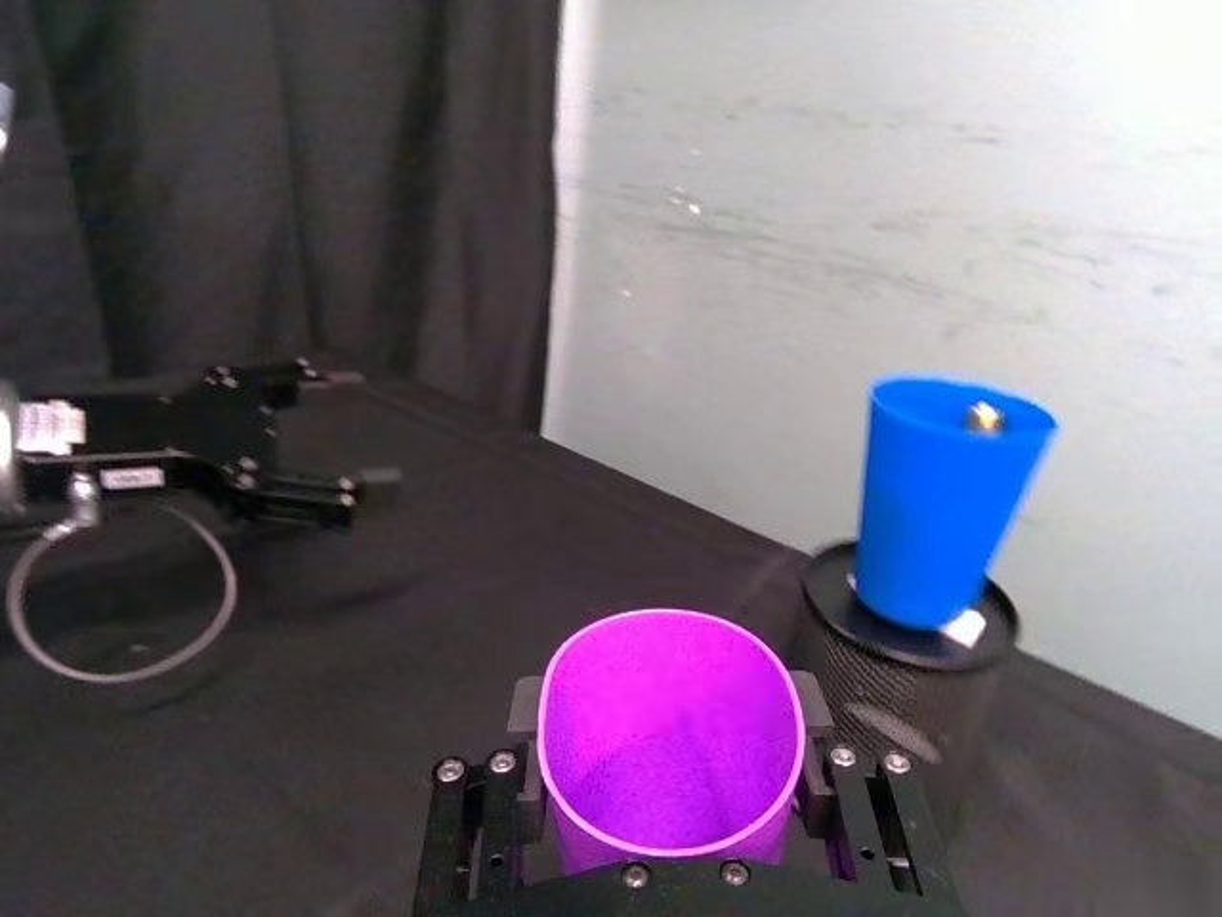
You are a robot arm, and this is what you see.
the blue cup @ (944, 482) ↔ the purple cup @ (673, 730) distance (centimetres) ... 13.5
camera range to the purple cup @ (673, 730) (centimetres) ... 17.2
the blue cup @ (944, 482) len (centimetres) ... 9.4
